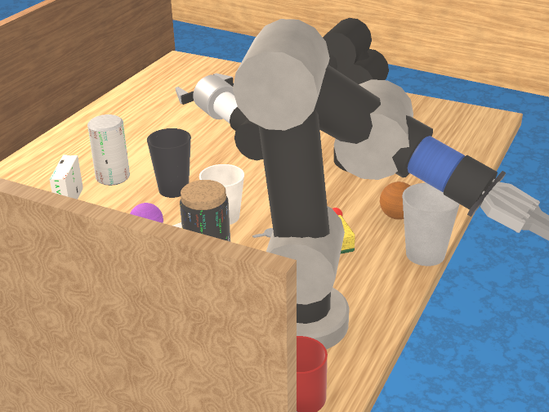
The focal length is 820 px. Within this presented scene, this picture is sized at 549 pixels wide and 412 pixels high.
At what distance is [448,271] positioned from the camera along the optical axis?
7.983 feet

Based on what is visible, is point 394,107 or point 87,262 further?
point 394,107

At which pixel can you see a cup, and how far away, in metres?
[170, 159], 1.477 metres

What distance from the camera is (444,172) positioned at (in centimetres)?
108.7

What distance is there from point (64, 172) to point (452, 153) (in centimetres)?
71.8

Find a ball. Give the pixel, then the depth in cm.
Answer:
(393, 199), 141.8 cm

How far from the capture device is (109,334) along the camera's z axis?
2.698 feet

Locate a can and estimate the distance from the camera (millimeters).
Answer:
(109, 150), 1528 millimeters

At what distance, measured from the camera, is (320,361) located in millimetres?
1089

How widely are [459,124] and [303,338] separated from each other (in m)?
0.842

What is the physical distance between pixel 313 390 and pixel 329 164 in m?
0.660

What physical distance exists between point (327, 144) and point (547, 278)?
1038mm

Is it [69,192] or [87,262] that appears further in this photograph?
[69,192]

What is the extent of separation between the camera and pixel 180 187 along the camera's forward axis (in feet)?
4.998

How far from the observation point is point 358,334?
1.203 metres

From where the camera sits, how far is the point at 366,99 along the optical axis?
1076mm

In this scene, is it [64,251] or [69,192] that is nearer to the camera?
[64,251]

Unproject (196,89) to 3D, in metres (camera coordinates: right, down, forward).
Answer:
(-0.156, -0.233, 1.646)

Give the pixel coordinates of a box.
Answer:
(67,177)

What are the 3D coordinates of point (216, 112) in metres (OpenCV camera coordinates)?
(-0.114, -0.185, 1.623)

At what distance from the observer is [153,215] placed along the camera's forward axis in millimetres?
1393
